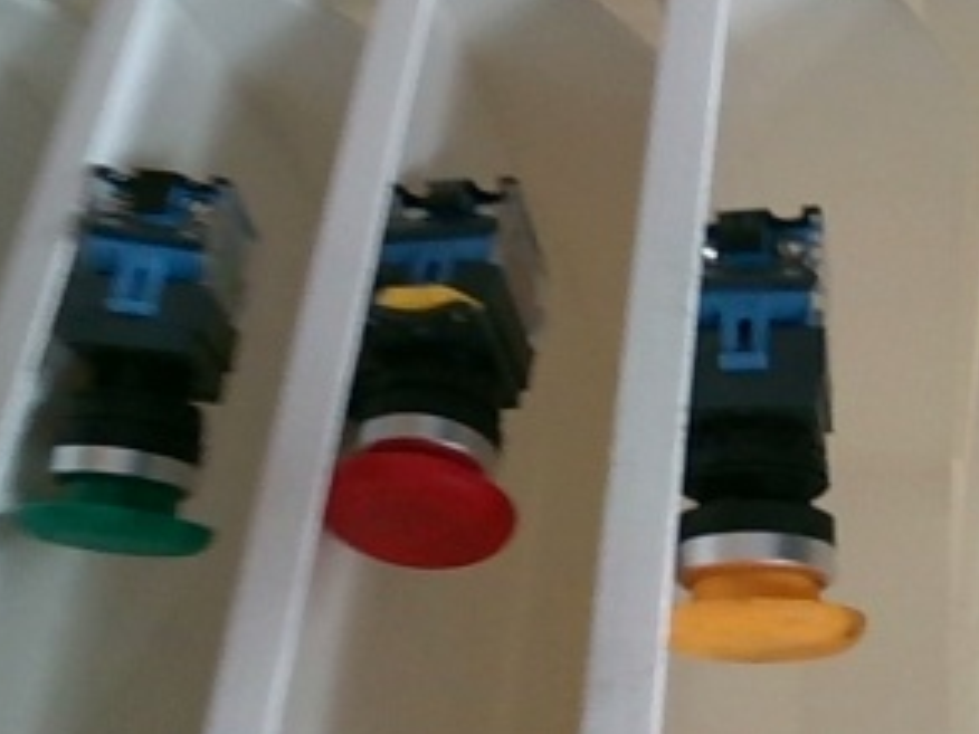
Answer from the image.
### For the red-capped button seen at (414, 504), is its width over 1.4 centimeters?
Yes.

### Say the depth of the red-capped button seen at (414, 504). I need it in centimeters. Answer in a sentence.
Relative to the camera, the red-capped button seen at (414, 504) sits at a depth of 24.0 centimeters.

